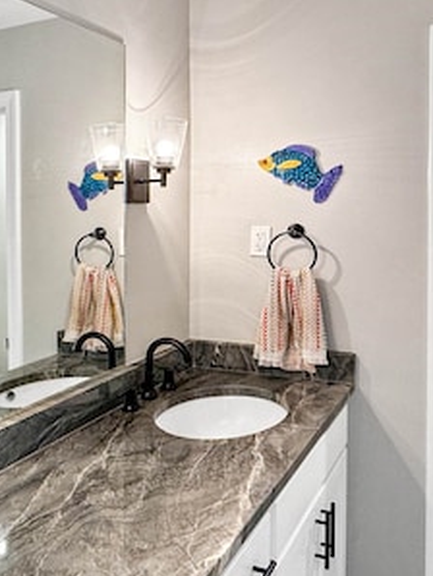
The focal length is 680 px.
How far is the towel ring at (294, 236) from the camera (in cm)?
231.8
